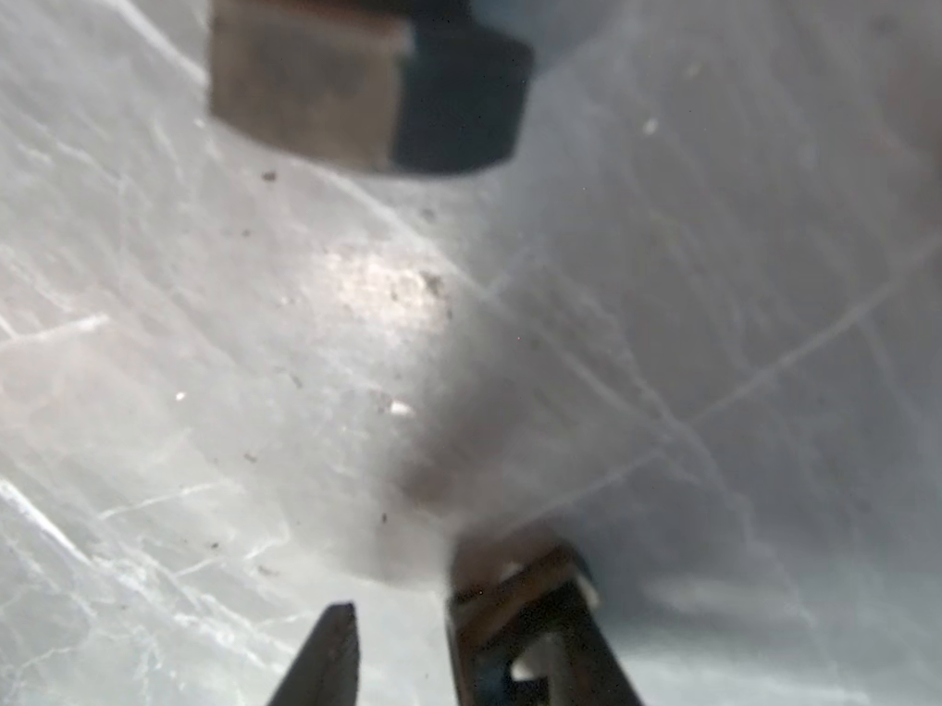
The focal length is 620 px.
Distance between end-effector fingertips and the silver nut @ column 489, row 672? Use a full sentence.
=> Distance from the claw tips to the silver nut @ column 489, row 672 is estimated at 0.6 cm.
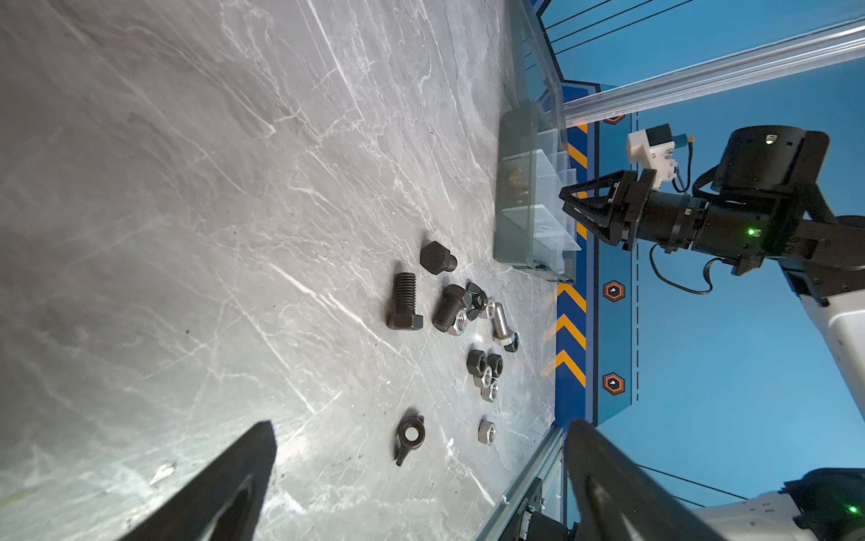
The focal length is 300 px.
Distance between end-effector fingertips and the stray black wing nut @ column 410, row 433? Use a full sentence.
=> Distance from the claw tips to the stray black wing nut @ column 410, row 433 is estimated at 17.9 cm.
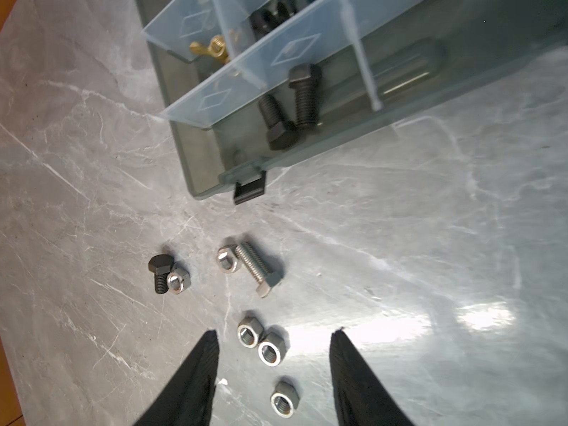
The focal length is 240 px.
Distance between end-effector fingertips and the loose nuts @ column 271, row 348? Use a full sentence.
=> Distance from the claw tips to the loose nuts @ column 271, row 348 is estimated at 15.7 cm.
